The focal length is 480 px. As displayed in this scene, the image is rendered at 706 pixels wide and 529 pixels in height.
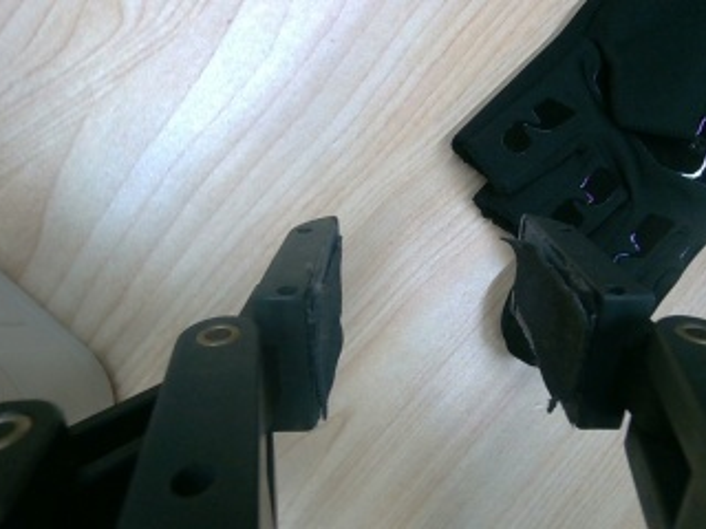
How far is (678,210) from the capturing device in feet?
0.54

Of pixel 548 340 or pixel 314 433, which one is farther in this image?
pixel 314 433

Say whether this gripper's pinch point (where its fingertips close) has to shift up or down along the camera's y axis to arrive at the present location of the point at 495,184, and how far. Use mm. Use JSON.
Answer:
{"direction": "up", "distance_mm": 23}

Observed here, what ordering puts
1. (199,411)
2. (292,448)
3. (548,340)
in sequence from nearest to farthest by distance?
1. (199,411)
2. (548,340)
3. (292,448)

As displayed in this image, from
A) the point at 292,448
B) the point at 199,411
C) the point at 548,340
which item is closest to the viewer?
the point at 199,411

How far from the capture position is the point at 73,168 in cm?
16.9

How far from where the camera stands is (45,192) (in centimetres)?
16.8

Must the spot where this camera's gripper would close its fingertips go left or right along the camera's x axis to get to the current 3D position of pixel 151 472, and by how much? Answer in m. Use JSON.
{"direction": "left", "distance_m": 0.036}

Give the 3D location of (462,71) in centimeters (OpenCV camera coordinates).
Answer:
(4.2, -7.3, 17.8)

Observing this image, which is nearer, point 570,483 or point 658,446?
point 658,446

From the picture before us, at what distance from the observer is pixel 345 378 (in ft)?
0.55

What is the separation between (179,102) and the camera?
0.566ft

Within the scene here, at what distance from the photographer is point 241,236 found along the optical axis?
170 millimetres

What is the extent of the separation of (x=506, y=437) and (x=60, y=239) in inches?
6.60

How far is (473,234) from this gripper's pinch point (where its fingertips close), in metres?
0.07

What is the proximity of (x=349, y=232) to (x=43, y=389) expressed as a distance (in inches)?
3.85

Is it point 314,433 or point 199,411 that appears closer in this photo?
point 199,411

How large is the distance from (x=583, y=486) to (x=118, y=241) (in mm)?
186

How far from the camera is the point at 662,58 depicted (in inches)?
6.63

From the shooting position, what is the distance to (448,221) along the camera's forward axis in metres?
0.17

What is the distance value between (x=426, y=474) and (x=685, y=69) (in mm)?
178

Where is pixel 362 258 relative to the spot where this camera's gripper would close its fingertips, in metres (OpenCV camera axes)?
(-0.011, 0.003, 0.064)

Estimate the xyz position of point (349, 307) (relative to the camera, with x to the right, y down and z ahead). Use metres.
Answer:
(-0.001, 0.015, 0.169)

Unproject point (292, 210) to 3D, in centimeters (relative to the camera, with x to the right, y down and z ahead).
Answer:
(-2.1, -1.9, 17.1)

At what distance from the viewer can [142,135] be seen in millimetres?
171

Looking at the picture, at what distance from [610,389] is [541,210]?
0.312 feet

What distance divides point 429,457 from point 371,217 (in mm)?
88
